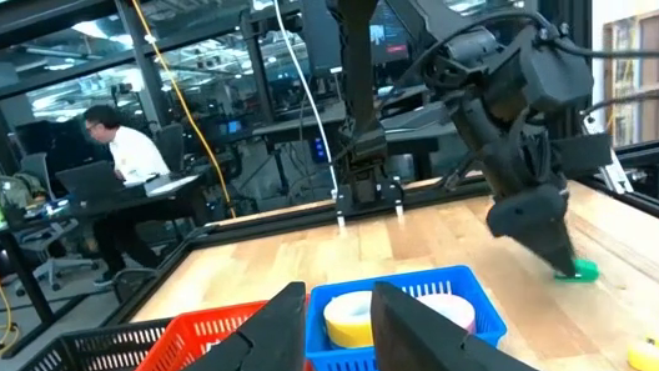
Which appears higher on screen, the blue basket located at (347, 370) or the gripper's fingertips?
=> The gripper's fingertips.
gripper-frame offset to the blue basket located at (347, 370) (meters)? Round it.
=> Right 0.03 meters; down 0.16 meters; forward 0.16 meters.
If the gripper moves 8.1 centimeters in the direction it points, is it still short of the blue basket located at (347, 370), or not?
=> Yes.
